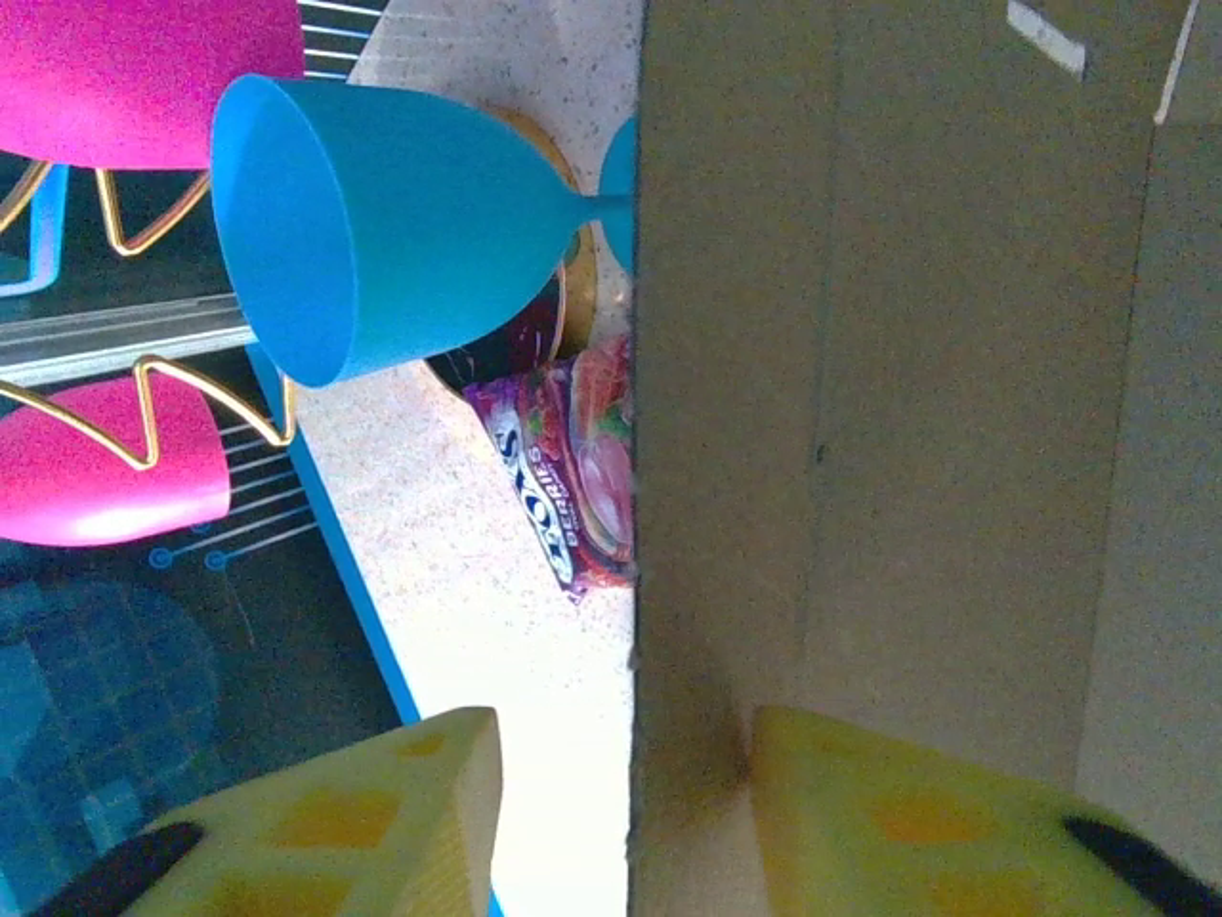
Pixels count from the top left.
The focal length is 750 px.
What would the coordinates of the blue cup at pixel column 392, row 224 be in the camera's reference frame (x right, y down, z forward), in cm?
[-5.5, -6.0, 18.6]
